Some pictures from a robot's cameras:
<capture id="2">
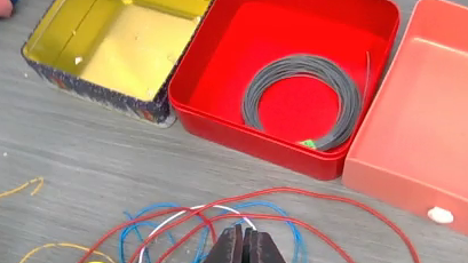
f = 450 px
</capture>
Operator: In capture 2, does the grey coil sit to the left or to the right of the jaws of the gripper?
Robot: Right.
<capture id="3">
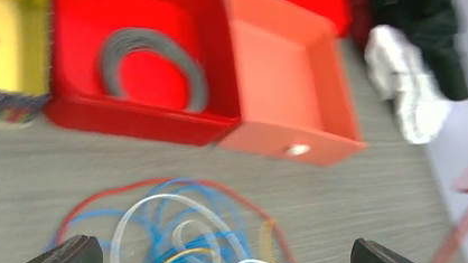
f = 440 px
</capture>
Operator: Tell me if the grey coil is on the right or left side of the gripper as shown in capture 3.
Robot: Left.
